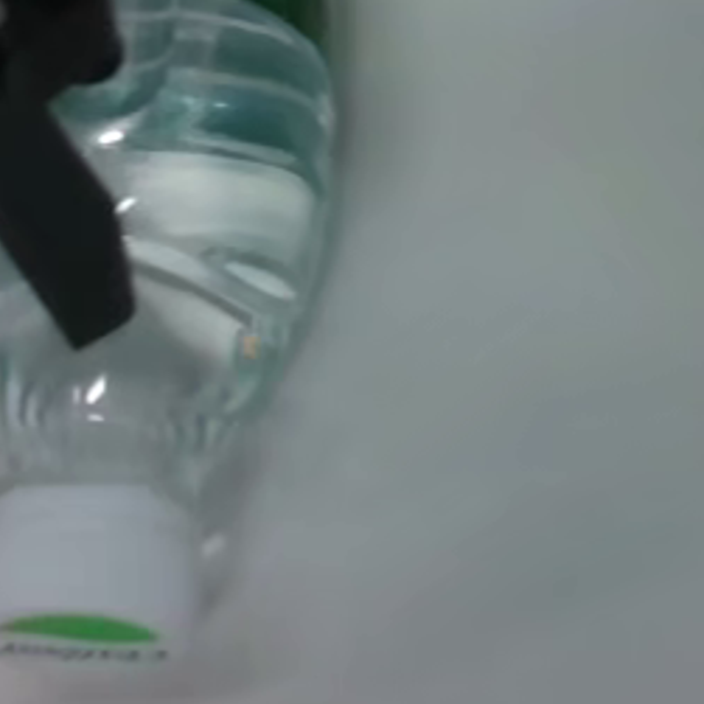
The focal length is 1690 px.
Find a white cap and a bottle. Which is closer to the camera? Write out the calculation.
White cap: at (79, 581), depth ≈ 22.4 cm
Bottle: at (175, 49), depth ≈ 25.4 cm
Comparison: 22.4 < 25.4
Answer: white cap
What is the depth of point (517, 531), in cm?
26.7
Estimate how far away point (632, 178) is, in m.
0.300
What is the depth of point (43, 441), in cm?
23.4
